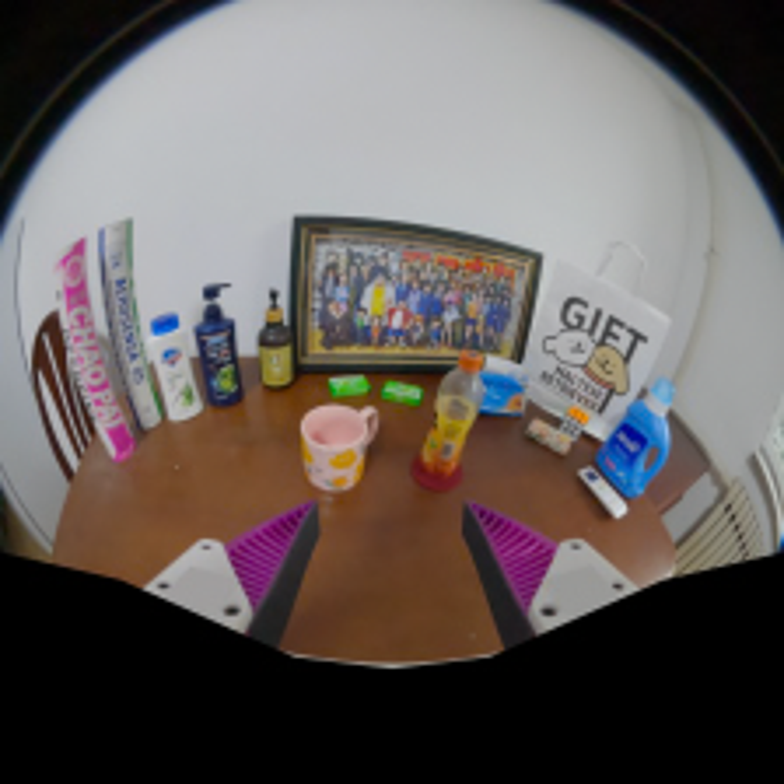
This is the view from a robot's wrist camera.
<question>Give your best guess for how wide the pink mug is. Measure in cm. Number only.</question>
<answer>8.5</answer>
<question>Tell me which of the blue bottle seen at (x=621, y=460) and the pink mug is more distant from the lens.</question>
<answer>blue bottle</answer>
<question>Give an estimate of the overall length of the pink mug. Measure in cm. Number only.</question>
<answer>12.2</answer>
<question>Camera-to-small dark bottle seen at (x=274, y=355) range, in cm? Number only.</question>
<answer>56.7</answer>
